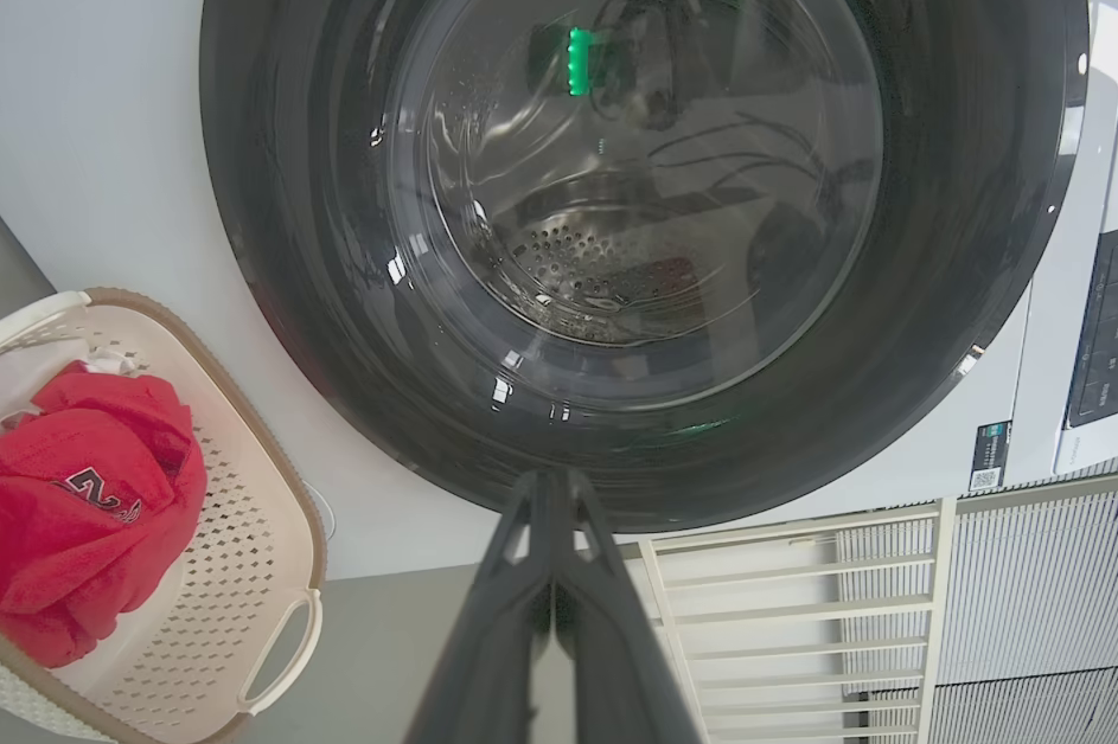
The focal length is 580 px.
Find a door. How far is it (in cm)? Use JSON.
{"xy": [291, 273], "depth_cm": 37.4}
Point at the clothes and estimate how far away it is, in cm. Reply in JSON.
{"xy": [53, 511], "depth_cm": 30.3}
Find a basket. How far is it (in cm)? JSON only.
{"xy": [267, 476], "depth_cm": 48.8}
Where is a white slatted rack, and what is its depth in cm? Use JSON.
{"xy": [799, 642], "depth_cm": 175.2}
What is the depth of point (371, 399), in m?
0.418
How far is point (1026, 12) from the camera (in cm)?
25.0
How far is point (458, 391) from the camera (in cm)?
42.2
